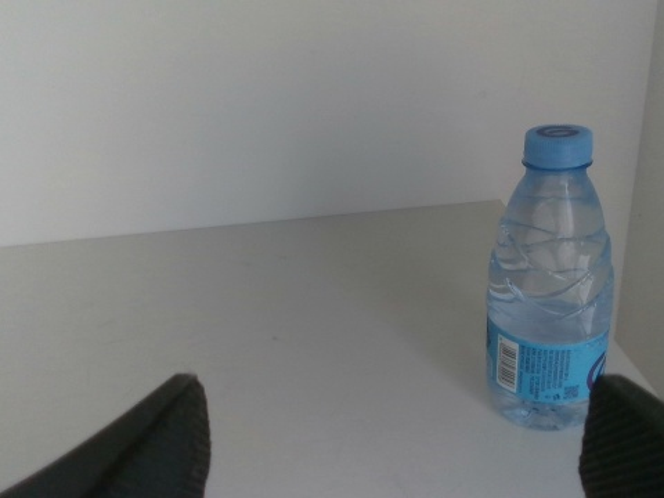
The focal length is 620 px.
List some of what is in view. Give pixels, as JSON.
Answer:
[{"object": "blue-capped water bottle", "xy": [552, 282]}]

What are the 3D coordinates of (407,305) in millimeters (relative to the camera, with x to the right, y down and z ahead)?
(58, 43, 478)

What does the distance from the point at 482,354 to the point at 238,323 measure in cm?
18.1

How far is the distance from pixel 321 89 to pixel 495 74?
16.7cm

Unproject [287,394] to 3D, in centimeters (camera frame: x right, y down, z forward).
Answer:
(-2.8, 9.1, 39.1)

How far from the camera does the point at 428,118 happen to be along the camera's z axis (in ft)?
2.003

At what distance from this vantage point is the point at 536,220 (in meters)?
0.309

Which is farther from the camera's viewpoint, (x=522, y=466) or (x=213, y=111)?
(x=213, y=111)

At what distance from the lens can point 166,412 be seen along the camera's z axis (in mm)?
99

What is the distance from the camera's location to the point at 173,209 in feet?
2.103

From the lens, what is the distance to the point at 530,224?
0.311m

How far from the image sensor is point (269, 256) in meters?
0.577

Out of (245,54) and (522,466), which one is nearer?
(522,466)

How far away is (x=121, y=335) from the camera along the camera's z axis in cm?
46.9

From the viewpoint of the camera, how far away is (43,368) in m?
0.436

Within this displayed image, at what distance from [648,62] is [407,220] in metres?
0.279

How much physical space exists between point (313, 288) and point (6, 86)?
333mm

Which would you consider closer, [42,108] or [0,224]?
[42,108]
